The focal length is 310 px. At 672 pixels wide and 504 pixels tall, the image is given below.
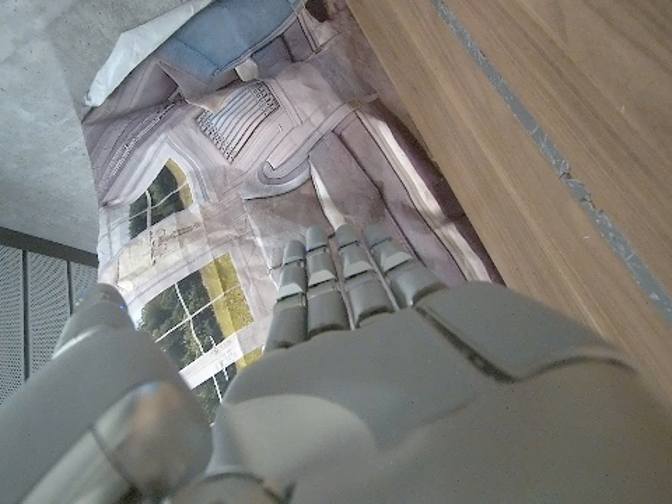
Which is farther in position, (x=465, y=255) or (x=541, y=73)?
(x=465, y=255)

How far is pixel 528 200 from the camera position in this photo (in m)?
0.380

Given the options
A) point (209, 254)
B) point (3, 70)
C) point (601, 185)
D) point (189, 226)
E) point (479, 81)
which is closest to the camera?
point (601, 185)

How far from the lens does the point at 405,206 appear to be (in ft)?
2.112

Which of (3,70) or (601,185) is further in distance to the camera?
(3,70)

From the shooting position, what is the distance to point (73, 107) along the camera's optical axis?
0.913 m

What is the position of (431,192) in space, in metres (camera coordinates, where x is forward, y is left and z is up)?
(0.619, -0.174, 0.102)

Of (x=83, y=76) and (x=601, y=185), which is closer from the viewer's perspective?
(x=601, y=185)

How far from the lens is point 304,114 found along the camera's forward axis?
668mm

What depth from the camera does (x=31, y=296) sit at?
1.168 metres

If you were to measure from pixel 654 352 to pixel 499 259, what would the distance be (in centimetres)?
24.1

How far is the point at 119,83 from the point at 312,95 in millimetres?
624

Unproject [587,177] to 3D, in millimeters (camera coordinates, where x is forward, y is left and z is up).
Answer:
(283, -198, 55)

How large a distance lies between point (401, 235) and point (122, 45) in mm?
898

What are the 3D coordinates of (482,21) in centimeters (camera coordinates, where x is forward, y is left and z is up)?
(32.8, -13.7, 20.3)

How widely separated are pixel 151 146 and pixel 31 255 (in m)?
1.037

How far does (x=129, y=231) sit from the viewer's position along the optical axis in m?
0.724

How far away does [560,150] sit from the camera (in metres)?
0.299

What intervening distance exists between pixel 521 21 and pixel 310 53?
1.840 feet

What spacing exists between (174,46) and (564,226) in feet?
3.126

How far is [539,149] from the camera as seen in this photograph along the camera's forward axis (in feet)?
1.065

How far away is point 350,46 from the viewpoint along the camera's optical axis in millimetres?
709

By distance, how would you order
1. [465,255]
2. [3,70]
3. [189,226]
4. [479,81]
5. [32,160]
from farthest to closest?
[32,160]
[3,70]
[189,226]
[465,255]
[479,81]
